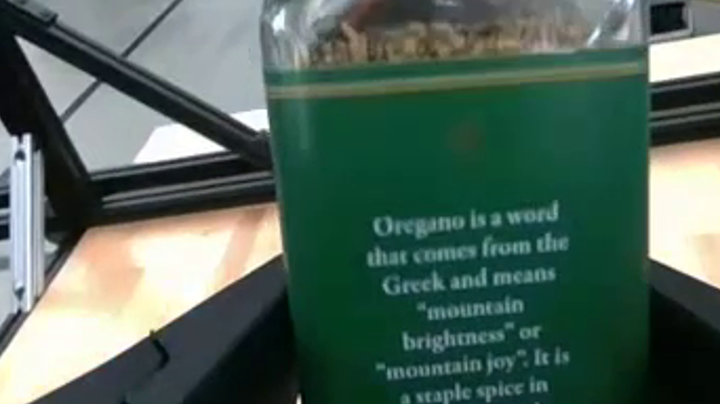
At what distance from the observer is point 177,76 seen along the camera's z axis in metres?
3.135

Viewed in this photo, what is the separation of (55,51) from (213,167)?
171 millimetres

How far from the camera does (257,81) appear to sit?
286.8cm

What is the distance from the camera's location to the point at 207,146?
28.43 inches

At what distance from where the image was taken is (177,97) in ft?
1.860

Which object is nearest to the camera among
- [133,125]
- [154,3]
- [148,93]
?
[148,93]

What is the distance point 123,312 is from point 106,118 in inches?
102.43

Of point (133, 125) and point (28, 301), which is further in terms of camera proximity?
point (133, 125)

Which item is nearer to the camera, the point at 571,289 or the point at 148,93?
the point at 571,289

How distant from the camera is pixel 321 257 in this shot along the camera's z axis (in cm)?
7.9

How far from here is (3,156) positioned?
8.823 feet

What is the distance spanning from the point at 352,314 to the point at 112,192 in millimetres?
638

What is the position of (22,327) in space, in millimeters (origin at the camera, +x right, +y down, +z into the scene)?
(-270, 99, 558)

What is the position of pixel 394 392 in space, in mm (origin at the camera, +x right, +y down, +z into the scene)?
(4, 22, 81)

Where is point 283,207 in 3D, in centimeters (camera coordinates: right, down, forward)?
(-0.9, 0.1, 8.3)

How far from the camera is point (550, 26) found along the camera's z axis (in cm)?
7.1

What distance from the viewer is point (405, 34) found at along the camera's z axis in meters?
0.072

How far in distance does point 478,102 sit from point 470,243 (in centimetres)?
1.6

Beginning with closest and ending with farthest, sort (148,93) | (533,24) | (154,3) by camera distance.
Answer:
(533,24)
(148,93)
(154,3)

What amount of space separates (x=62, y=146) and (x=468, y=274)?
0.605m

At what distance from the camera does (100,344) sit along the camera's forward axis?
1.698 ft

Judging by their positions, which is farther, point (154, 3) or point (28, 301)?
point (154, 3)
